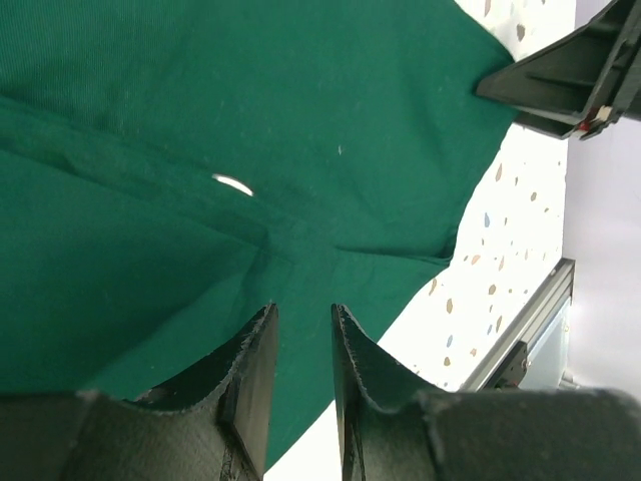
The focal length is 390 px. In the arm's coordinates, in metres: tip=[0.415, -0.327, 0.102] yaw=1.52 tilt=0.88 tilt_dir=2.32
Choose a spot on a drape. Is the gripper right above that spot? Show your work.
Drape: pixel (301, 120)
Where the gripper would land: (219, 264)
Gap right in the image ≈ 0.063 m
Gap up in the image ≈ 0.073 m
Image right, in the arm's axes = (cos(yaw), sin(yaw)) = (cos(1.52), sin(1.52)) = (0.051, 0.999)
Image up, in the arm's axes = (-sin(yaw), cos(yaw)) = (-0.999, 0.051)
Move = gap right × image right + gap up × image up = 0.063 × (0.051, 0.999) + 0.073 × (-0.999, 0.051) = (-0.070, 0.067) m
Target = tip + move = (0.415, -0.327) + (-0.070, 0.067) = (0.345, -0.260) m
Length of the move = √((-0.070)² + 0.067²) = 0.097 m
Lined up (within 0.02 m)? 0.097 ≥ 0.02, so no
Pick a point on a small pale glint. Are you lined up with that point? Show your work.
Small pale glint: pixel (232, 182)
Where the gripper would land: (219, 264)
Gap right in the image ≈ 0.016 m
Gap up in the image ≈ 0.040 m
Image right, in the arm's axes = (cos(yaw), sin(yaw)) = (cos(1.52), sin(1.52)) = (0.051, 0.999)
Image up, in the arm's axes = (-sin(yaw), cos(yaw)) = (-0.999, 0.051)
Move = gap right × image right + gap up × image up = 0.016 × (0.051, 0.999) + 0.040 × (-0.999, 0.051) = (-0.039, 0.018) m
Target = tip + move = (0.415, -0.327) + (-0.039, 0.018) = (0.376, -0.309) m
Length of the move = √((-0.039)² + 0.018²) = 0.043 m
Lined up (within 0.02 m)? 0.043 ≥ 0.02, so no
